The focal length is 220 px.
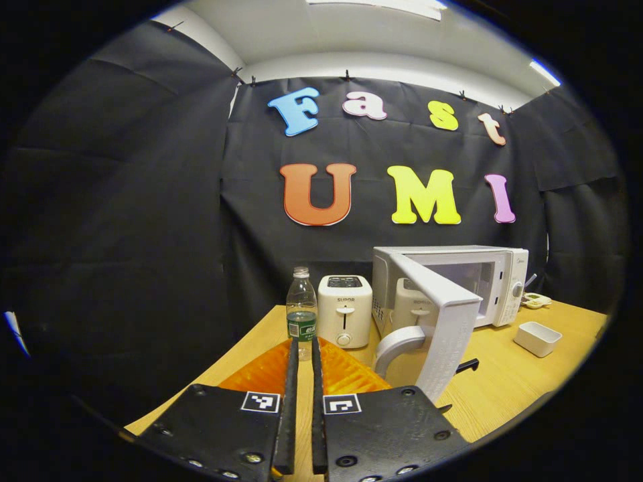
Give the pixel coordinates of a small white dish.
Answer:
(537,337)

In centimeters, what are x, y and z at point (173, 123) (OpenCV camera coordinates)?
(-52.1, -48.1, 51.1)

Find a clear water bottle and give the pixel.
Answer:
(303, 311)

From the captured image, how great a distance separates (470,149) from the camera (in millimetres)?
812

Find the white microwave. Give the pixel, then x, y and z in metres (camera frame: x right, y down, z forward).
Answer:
[492,278], at (0.417, 0.099, 0.389)

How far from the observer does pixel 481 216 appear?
2.601ft

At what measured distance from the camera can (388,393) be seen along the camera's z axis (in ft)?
0.22

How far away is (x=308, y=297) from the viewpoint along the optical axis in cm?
36.9

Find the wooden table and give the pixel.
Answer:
(492, 394)

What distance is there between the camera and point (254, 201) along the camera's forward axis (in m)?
0.79

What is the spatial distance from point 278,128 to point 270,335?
36.83 inches

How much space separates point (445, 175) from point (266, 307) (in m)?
1.02

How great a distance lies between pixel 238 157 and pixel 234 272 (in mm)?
538

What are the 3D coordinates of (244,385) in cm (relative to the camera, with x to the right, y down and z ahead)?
(-3.9, 8.4, 8.0)

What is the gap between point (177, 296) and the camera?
550 millimetres

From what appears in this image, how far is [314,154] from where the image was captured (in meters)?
0.84

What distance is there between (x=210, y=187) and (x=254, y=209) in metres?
0.20

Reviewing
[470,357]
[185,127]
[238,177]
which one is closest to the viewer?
[470,357]

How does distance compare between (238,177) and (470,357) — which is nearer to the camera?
(470,357)

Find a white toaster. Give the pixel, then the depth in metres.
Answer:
(344, 310), 0.398 metres

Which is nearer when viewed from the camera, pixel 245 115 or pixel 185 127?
pixel 185 127

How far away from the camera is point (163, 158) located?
1.662 ft
